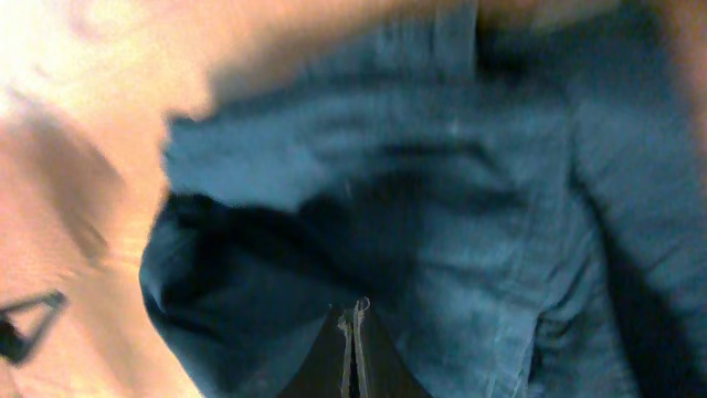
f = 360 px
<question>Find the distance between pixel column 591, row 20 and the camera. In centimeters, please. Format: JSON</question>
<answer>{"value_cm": 14.8}</answer>
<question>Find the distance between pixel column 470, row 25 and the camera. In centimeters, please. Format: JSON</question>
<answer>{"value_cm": 16.0}</answer>
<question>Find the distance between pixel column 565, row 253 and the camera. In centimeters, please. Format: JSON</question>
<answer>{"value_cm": 14.5}</answer>
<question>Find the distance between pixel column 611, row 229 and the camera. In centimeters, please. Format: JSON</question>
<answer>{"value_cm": 14.4}</answer>
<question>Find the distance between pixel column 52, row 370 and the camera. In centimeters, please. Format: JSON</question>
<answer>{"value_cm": 63.2}</answer>
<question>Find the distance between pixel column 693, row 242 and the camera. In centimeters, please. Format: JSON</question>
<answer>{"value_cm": 13.8}</answer>
